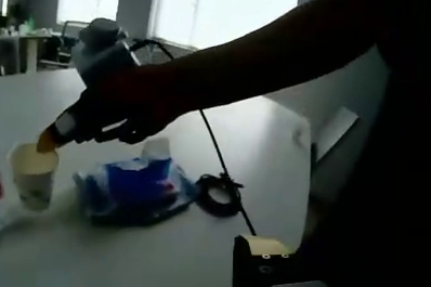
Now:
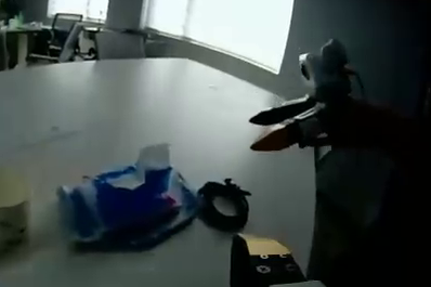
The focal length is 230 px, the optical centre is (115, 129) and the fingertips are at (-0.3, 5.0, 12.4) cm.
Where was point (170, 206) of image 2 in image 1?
[170, 192]
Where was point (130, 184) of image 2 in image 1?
[136, 167]
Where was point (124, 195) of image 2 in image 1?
[131, 177]
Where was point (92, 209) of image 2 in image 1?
[104, 189]
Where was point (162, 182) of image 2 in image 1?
[163, 171]
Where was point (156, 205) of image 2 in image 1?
[158, 190]
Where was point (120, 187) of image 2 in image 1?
[128, 170]
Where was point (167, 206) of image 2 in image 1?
[167, 191]
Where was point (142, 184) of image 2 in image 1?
[146, 167]
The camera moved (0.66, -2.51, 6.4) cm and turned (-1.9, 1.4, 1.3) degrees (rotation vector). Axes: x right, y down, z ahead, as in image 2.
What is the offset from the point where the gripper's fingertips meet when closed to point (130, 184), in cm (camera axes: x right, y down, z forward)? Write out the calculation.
In image 1: (136, 167)
Lens distortion: small
Without the rotation = (136, 167) rotated by (1.9, -1.4, -1.3) degrees = (131, 159)
Shift in y = 159 - 184 = -25 px
Pixels from centre = 159 - 129 = 30 px
Depth = (focal length * move down - pixels from centre * move ahead) / shift = (230 * (-2.51) - 30 * 6.4) / (-25) = (-577.3 - 192) / (-25) = -769.3 / (-25) = 30.8 cm
Right of the camera: about 2.1 cm
Down from the camera: about 7.5 cm
Offset = (right, down, depth) - fingertips = (2.1, 7.5, 30.8) - (-0.3, 5.0, 12.4) = (2.4, 2.5, 18.4) cm
Would the fingertips close on that exact spot? no
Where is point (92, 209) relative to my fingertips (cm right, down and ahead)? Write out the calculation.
In image 1: (104, 189)
Lens distortion: too large to triangulate
Estimated depth: about 31.4 cm
Right of the camera: about -3.2 cm
Down from the camera: about 11.4 cm
Offset = (right, down, depth) - fingertips = (-3.2, 11.4, 31.4) - (-0.3, 5.0, 12.4) = (-2.9, 6.4, 19.0) cm
Would the fingertips close on that exact spot? no
